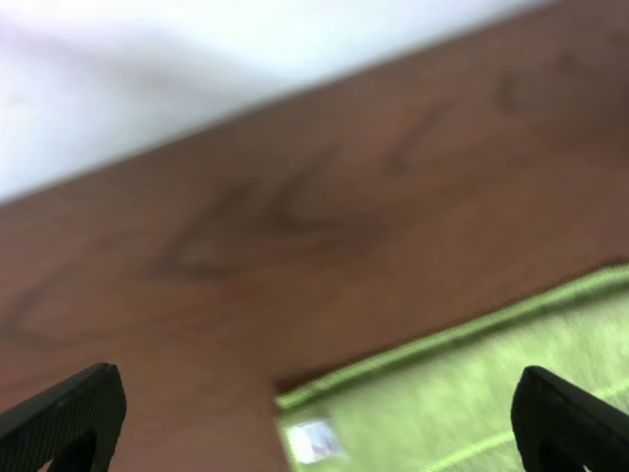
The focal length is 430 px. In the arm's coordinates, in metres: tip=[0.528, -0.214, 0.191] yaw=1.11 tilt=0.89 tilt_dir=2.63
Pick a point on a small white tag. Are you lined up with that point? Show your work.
Small white tag: pixel (313, 441)
Spot straight below the gripper: (291, 417)
Error right in the image ~ 0.013 m
Error up in the image ~ -0.013 m
Image right, in the arm's axes = (cos(yaw), sin(yaw)) = (cos(1.11), sin(1.11)) = (0.445, 0.896)
Image up, in the arm's axes = (-sin(yaw), cos(yaw)) = (-0.896, 0.445)
Move = error right * image right + error up * image up = 0.013 * (0.445, 0.896) + (-0.013) * (-0.896, 0.445) = (0.017, 0.006) m
Goal = tip + move = (0.528, -0.214) + (0.017, 0.006) = (0.545, -0.208) m
Length of the move = sqrt(0.017**2 + 0.006**2) = 0.018 m
Lined up (within 0.02 m)? 0.018 < 0.02, so yes
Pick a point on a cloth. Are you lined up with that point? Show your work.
Cloth: pixel (406, 412)
Spot straight below the gripper: (291, 417)
Error right in the image ~ 0.071 m
Error up in the image ~ 0.003 m
Image right, in the arm's axes = (cos(yaw), sin(yaw)) = (cos(1.11), sin(1.11)) = (0.445, 0.896)
Image up, in the arm's axes = (-sin(yaw), cos(yaw)) = (-0.896, 0.445)
Move = error right * image right + error up * image up = 0.071 * (0.445, 0.896) + 0.003 * (-0.896, 0.445) = (0.029, 0.065) m
Goal = tip + move = (0.528, -0.214) + (0.029, 0.065) = (0.557, -0.149) m
Length of the move = sqrt(0.029**2 + 0.065**2) = 0.071 m
Lined up (within 0.02 m)? 0.071 >= 0.02, so no
